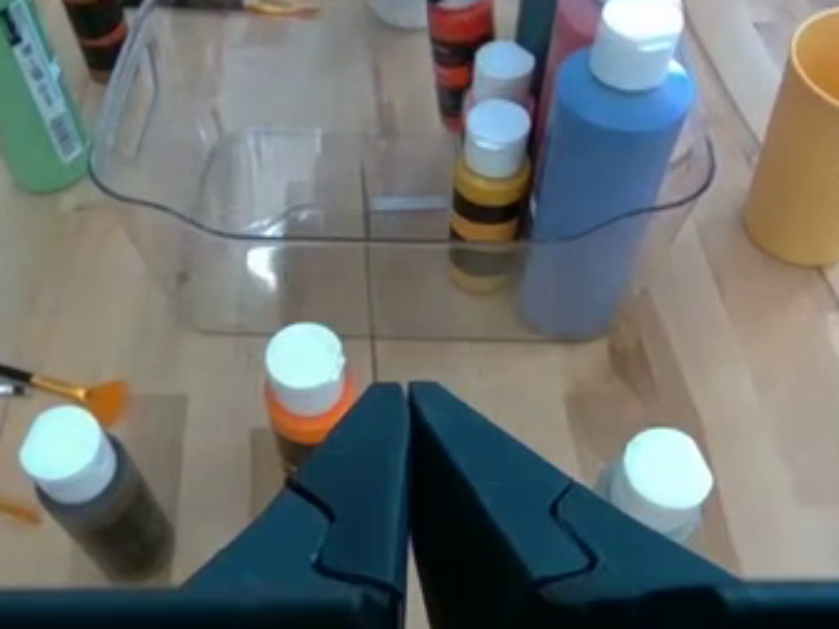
[request] If this picture were rotated 90 degrees counterclockwise, which of the small yellow-banded bottle at (493, 165) or the smooth white cap at (305, 358) would be further left?
[reply] the small yellow-banded bottle
[request] If a spotlight sweeping sideways lit the small yellow-banded bottle at (493, 165) first and then the smooth white cap at (305, 358), which way was it moving, right or left?
[reply] left
[request] If you traced a finger across the picture starting from its left side, would it hit the smooth white cap at (305, 358) after the small yellow-banded bottle at (493, 165)?
[reply] no
